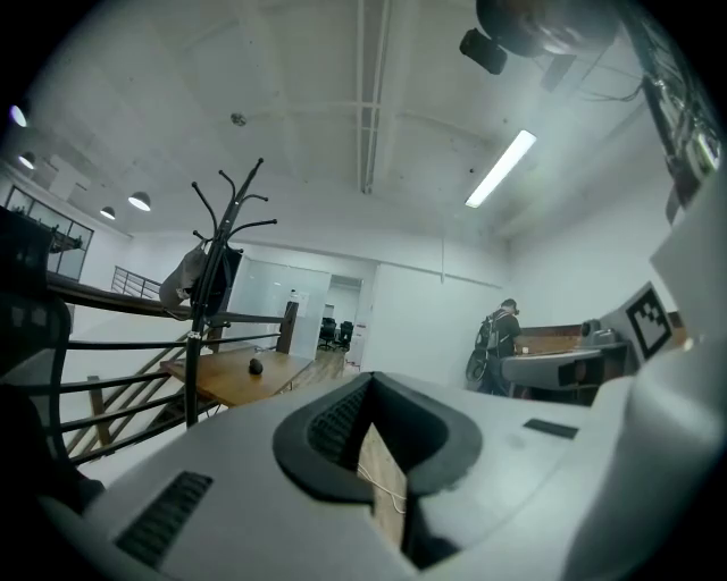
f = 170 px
Tell me the distance from the viewpoint to the spot at column 253, row 359. Report lengths in cm. Just the number.
94
Tell me the distance from the viewpoint to the spot at column 343, row 224. Report lengths in cm. Just the number.
275
Tell me the distance from the viewpoint to the spot at column 419, row 157. Report lengths in cm. Just the number.
206
Tell me the distance from the viewpoint to the spot at column 280, row 190. Report lengths in cm. Just the number.
281
